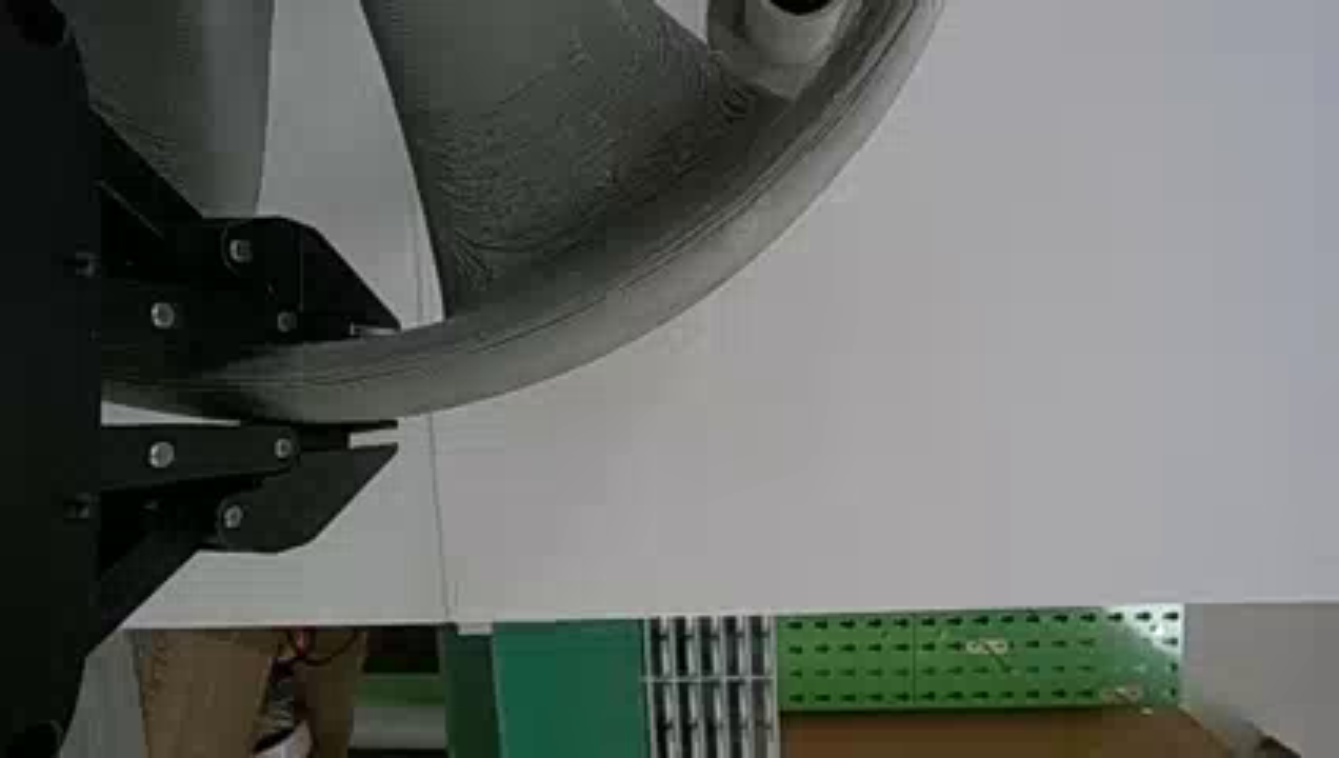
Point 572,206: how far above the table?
22.6 centimetres
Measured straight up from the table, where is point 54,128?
29.7 centimetres
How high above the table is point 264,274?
25.6 centimetres
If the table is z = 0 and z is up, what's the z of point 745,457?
0.0 centimetres
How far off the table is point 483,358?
25.2 centimetres
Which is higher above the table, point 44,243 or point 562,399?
point 44,243
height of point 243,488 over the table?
26.8 centimetres
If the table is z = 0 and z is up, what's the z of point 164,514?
27.5 centimetres
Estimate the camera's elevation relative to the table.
37.0 centimetres
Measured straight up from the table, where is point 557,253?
22.7 centimetres
